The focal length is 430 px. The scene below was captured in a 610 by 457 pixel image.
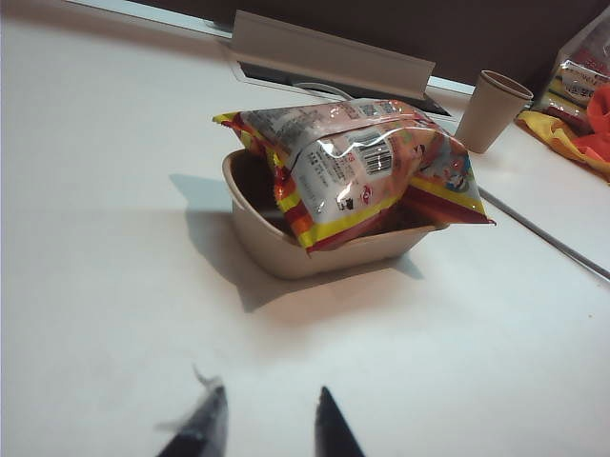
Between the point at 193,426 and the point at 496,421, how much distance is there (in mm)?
184

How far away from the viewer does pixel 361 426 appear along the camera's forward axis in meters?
0.237

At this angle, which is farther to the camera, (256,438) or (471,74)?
(471,74)

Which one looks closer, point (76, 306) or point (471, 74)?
point (76, 306)

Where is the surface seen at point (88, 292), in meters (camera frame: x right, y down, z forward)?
(-0.126, 0.035, 0.243)

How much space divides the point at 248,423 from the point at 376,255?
16.4cm

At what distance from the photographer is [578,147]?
2.641 ft

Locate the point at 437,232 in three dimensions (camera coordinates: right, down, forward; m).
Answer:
(0.123, 0.003, 0.426)

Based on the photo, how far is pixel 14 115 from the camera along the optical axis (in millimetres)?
342

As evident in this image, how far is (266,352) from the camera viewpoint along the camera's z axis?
25.2cm

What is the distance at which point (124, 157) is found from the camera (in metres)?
0.349

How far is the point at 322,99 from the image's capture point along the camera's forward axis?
1.981 ft

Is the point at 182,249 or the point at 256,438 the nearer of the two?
the point at 256,438

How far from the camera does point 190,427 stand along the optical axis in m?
0.206

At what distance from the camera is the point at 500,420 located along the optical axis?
0.273 m

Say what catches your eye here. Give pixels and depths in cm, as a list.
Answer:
- box (281,252): 27.1 cm
- bag (362,167): 26.2 cm

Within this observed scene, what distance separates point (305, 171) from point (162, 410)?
0.490ft

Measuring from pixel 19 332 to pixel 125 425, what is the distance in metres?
0.072
